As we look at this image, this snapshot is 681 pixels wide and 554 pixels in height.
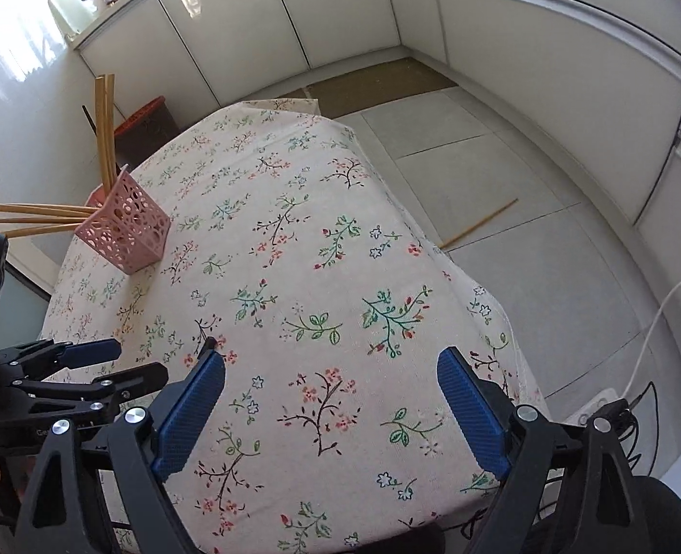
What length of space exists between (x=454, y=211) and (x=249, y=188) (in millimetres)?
408

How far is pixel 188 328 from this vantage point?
23.8 centimetres

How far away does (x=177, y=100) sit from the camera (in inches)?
37.08

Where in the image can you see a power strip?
(597, 402)

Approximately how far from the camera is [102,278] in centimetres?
33.3

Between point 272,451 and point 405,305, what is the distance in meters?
0.132

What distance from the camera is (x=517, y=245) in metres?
0.478

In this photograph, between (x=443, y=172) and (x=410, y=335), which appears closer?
(x=410, y=335)

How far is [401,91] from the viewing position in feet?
2.852

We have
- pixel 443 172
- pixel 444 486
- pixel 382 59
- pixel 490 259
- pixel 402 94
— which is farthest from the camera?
pixel 382 59

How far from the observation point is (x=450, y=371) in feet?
0.335

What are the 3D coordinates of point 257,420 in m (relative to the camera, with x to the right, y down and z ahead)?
(-0.056, 0.098, 0.181)

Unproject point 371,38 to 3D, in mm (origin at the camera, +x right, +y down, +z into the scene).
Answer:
(137, -975, 929)

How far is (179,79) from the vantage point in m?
0.870

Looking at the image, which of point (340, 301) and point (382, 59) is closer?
point (340, 301)

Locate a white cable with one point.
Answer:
(654, 324)

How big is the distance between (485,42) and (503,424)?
32.13 inches

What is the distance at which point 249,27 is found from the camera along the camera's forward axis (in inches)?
30.79

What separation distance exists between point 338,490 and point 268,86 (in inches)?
51.89
